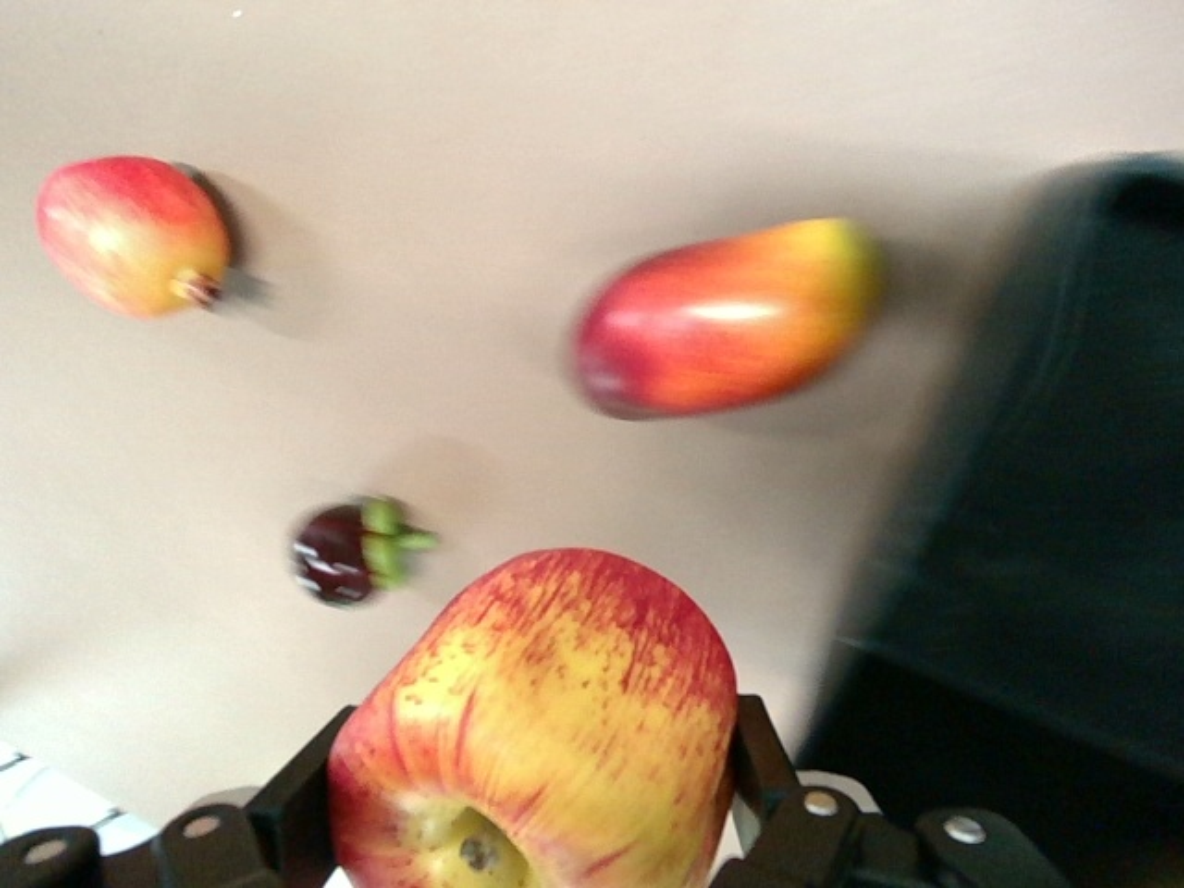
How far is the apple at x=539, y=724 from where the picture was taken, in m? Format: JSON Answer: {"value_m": 0.107}
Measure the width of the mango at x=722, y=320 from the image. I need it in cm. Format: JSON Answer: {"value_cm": 6.0}
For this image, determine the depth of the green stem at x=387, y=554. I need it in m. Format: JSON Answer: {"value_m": 0.406}
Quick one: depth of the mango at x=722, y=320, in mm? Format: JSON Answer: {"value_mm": 248}
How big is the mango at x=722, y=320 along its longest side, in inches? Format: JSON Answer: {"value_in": 4.6}
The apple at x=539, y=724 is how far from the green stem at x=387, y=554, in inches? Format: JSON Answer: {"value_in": 12.6}
